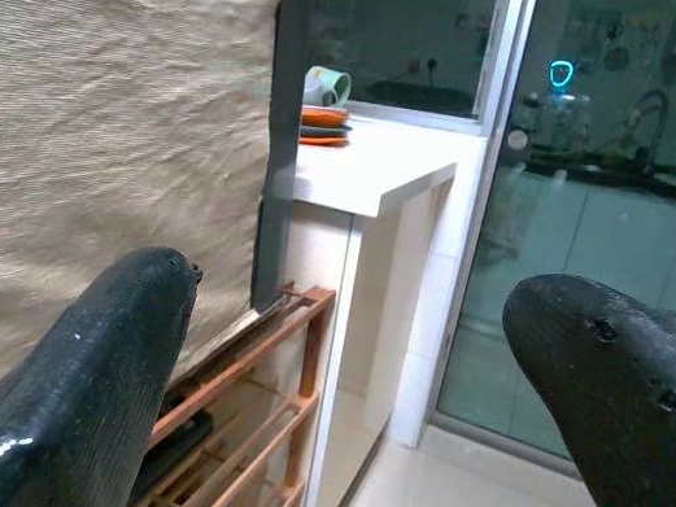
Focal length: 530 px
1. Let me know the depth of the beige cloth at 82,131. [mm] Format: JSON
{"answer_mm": 306}
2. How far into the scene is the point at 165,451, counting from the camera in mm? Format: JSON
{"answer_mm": 509}
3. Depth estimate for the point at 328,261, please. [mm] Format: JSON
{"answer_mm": 753}
